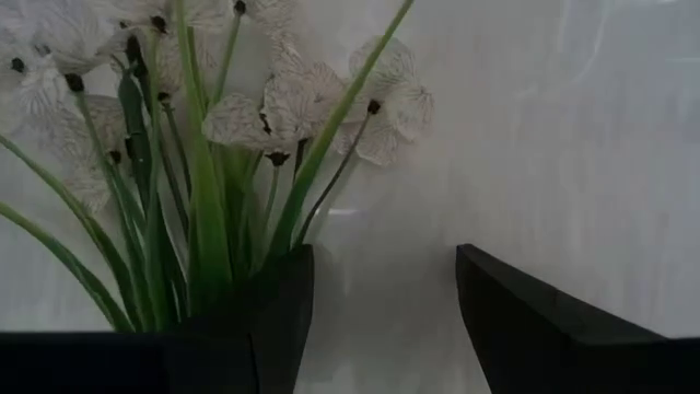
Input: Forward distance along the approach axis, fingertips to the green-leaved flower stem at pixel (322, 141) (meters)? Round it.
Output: 0.01 m
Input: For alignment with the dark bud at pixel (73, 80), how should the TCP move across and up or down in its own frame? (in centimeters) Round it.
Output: 9 cm left and 5 cm up
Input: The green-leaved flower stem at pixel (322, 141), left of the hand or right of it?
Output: left
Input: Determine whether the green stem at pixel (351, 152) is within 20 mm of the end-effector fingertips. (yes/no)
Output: no
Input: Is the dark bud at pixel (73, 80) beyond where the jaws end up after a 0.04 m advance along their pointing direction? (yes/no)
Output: no
